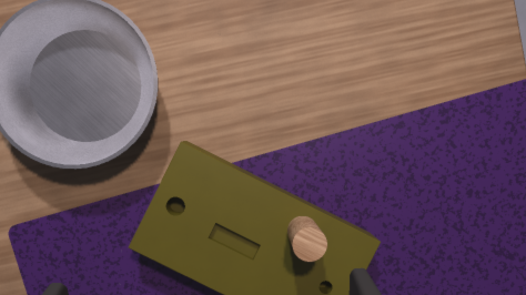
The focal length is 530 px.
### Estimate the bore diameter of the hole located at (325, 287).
1.1cm

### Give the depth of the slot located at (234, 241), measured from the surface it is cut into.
0.6cm

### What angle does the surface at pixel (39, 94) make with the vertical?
90°

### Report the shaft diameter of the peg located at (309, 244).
2.4cm

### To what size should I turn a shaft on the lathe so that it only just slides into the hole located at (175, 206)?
1.5cm

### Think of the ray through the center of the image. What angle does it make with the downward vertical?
2°

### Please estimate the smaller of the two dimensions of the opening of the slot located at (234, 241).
1.4cm

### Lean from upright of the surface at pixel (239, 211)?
90°

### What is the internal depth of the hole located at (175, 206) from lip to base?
1.9cm

